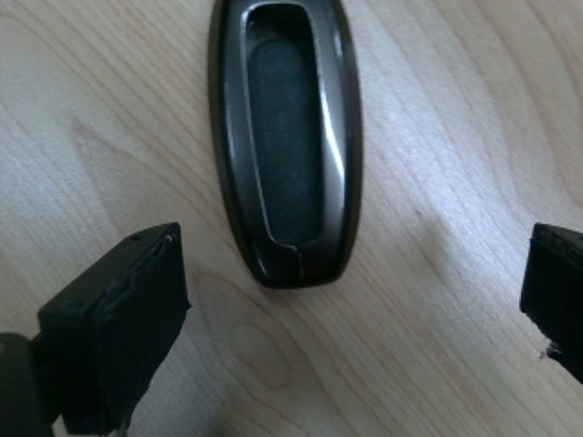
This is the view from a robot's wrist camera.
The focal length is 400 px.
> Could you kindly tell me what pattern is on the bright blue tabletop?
It's light tan, not blue, with a wood grain pattern.
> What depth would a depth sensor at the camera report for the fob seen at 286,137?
0.108 metres
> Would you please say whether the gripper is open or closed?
The gripper is open, with its two fingers apart.
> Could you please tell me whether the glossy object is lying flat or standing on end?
It is lying flat on the surface.
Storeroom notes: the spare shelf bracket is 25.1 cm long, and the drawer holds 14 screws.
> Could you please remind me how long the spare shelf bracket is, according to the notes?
According to the notes, the spare shelf bracket is 25.1 cm long.
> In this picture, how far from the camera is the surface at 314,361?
0.127 metres
